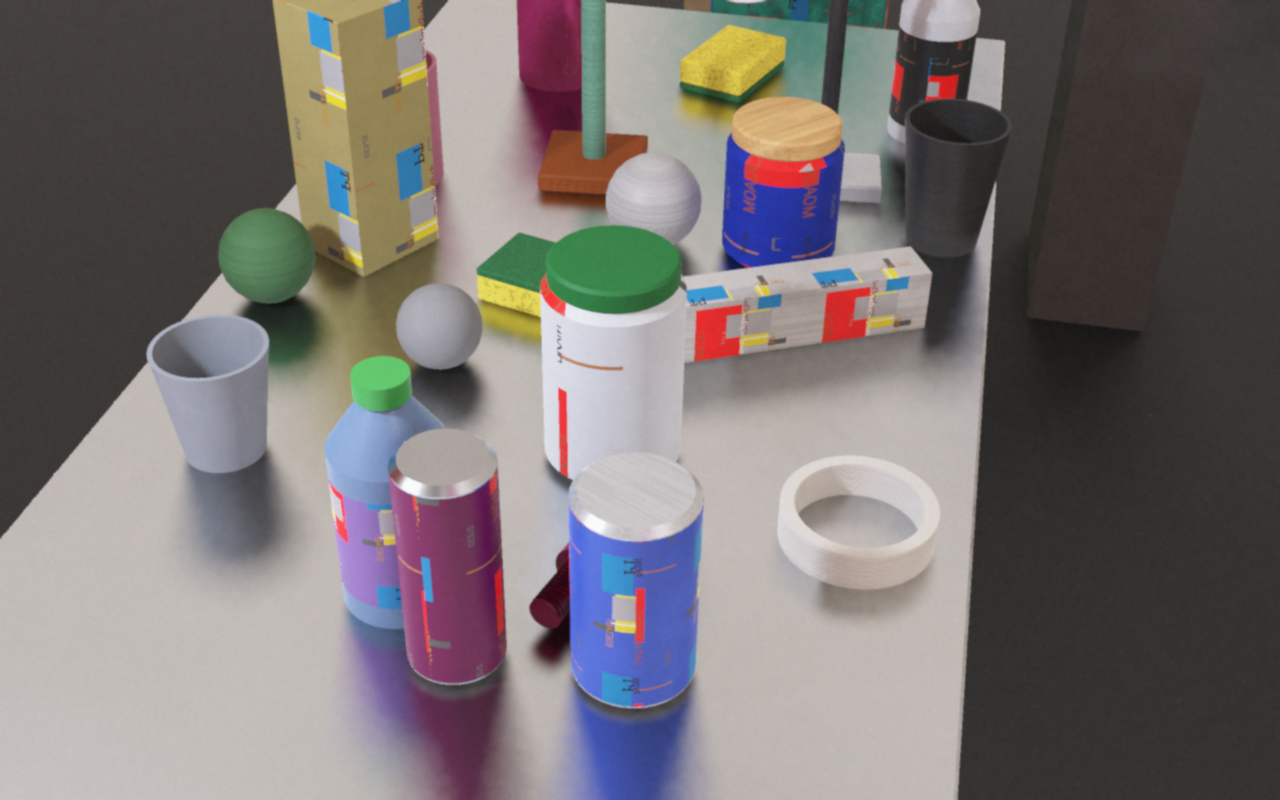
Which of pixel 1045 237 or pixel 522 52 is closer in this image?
pixel 522 52

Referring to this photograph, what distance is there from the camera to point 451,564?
0.764 m

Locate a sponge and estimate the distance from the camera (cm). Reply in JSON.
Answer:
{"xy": [732, 63], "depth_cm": 139.4}

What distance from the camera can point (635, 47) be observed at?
1489 millimetres

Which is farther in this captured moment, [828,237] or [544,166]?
[544,166]

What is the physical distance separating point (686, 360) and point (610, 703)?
0.319 metres

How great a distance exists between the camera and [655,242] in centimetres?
91.1

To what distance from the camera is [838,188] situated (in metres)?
1.135

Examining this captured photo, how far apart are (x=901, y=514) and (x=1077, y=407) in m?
1.472

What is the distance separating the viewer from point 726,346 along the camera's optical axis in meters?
1.062

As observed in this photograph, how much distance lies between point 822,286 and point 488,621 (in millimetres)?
378

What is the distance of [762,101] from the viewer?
1147mm

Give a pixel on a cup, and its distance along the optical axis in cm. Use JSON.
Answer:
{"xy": [951, 172], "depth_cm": 112.9}

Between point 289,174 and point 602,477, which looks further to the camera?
point 289,174

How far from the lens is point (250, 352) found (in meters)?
0.964

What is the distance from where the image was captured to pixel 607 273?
88.3 cm

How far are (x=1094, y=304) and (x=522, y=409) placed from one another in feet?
5.472

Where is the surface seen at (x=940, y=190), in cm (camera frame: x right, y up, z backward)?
(22.0, 15.3, -114.2)

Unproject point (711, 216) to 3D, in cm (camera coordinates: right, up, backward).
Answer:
(5.6, 14.4, -122.6)
